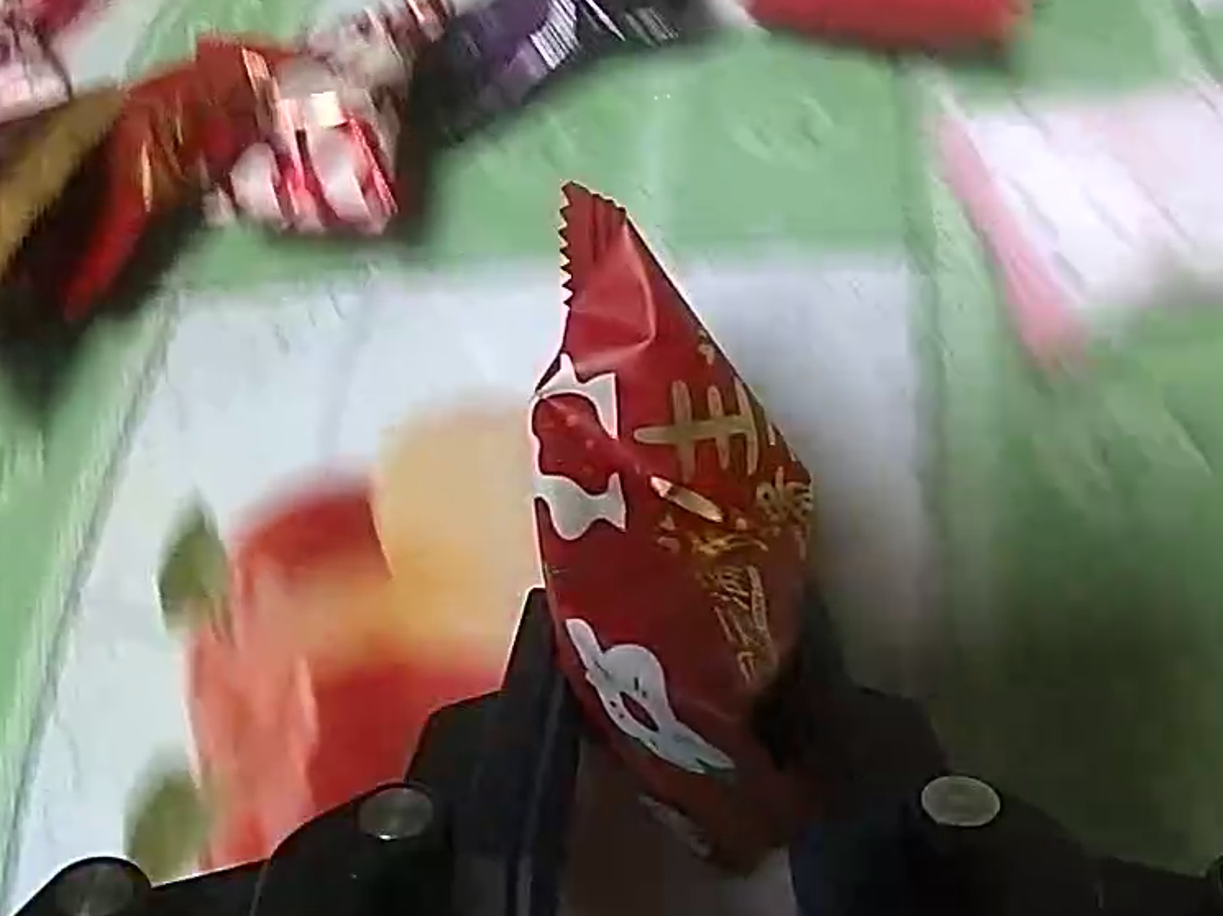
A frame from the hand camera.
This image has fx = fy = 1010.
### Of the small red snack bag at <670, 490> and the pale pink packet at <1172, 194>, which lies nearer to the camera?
small red snack bag

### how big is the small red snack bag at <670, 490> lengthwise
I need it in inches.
2.3

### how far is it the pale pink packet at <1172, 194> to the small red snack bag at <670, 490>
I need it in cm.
9.0

